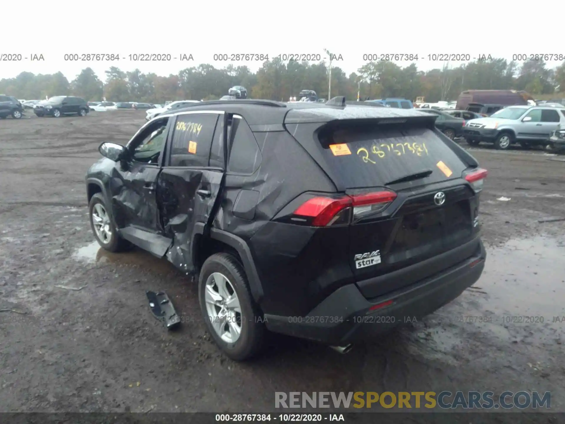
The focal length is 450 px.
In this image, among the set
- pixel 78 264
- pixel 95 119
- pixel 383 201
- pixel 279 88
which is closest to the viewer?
pixel 383 201

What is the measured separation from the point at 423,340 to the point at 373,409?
3.14 ft

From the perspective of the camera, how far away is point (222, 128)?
11.6 ft

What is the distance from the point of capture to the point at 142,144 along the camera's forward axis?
4879 millimetres

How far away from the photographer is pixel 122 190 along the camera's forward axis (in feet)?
16.2

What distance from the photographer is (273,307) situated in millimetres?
2904

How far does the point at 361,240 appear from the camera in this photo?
268cm

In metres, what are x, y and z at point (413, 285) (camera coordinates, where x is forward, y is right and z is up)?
(2.94, 0.86, -0.48)

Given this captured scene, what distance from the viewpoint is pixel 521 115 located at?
1784cm

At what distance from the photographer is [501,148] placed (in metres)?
18.1

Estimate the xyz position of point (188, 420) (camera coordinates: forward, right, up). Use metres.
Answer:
(2.79, -0.59, -1.30)

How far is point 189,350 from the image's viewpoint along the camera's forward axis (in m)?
3.53

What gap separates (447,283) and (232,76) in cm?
2892

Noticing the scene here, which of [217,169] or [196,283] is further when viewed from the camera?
[196,283]

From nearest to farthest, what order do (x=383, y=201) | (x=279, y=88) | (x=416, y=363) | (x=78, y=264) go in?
(x=383, y=201)
(x=416, y=363)
(x=78, y=264)
(x=279, y=88)

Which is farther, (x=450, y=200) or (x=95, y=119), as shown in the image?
(x=95, y=119)

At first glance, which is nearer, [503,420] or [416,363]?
[503,420]

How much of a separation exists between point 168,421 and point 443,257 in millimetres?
2128

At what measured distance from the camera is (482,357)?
340 cm

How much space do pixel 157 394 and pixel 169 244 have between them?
149 cm

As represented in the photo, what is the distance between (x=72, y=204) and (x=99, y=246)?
2.78 meters

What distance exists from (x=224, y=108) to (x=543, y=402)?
10.1 ft

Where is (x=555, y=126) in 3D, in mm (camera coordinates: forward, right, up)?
(17547, 10723, 3374)
